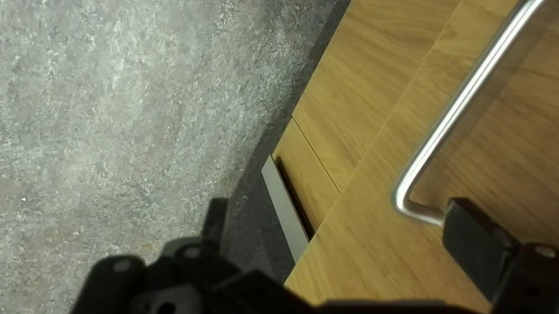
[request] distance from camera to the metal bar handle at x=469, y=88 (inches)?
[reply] 6.8 in
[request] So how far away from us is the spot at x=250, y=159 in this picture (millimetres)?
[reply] 1013 mm
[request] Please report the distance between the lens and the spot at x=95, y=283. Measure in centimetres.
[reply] 9.9 cm
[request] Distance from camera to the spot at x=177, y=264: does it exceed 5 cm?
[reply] yes
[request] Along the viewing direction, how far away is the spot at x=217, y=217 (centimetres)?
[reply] 13.7 cm
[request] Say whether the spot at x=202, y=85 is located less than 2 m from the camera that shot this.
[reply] yes
